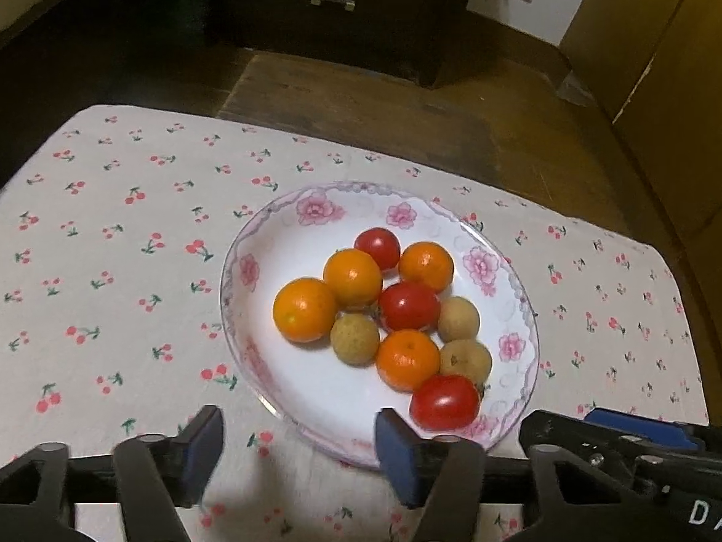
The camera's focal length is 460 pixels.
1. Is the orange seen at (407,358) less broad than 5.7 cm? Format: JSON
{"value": true}
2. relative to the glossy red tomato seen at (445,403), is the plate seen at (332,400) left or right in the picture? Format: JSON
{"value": "left"}
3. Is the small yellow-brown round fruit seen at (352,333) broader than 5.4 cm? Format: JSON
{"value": false}
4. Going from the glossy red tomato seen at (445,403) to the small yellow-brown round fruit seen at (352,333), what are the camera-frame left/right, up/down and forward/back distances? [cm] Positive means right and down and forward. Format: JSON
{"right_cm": -4.5, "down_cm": -3.4, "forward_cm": 1.8}
